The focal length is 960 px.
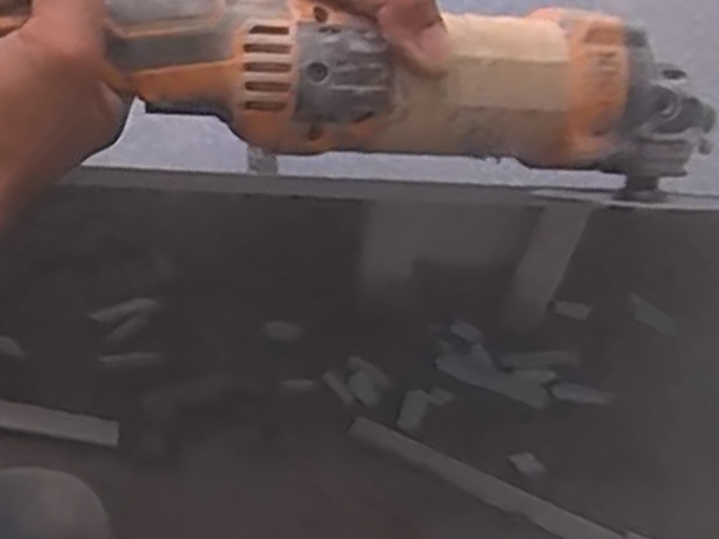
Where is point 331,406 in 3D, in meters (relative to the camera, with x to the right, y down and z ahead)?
(-0.020, 0.096, 0.668)

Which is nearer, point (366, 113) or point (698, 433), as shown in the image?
point (366, 113)

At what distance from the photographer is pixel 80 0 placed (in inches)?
14.16

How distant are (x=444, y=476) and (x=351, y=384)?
0.303ft

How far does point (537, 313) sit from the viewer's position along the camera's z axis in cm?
72.7

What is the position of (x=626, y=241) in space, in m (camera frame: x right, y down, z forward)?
(0.208, -0.021, 0.773)

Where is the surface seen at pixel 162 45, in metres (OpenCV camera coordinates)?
(-0.083, -0.094, 0.401)

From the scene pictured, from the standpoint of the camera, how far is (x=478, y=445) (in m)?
0.660

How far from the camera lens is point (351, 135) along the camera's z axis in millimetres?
419

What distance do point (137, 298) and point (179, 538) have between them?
200 mm

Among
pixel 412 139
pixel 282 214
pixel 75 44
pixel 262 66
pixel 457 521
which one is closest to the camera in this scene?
pixel 75 44

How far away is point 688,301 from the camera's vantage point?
2.445 feet

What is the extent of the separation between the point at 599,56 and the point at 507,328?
0.312m

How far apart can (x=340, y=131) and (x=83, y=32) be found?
0.383 feet

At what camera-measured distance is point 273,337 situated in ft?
2.302

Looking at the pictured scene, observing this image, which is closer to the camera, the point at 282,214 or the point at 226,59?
the point at 226,59

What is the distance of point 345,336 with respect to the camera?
2.320 ft

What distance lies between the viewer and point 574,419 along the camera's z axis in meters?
0.684

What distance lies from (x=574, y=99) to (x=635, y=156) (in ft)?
0.196

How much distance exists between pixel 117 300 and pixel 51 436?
0.416 feet

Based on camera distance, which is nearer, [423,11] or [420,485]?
[423,11]

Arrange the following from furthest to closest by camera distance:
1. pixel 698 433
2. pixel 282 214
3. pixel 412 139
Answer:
1. pixel 282 214
2. pixel 698 433
3. pixel 412 139

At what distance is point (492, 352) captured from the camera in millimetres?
708
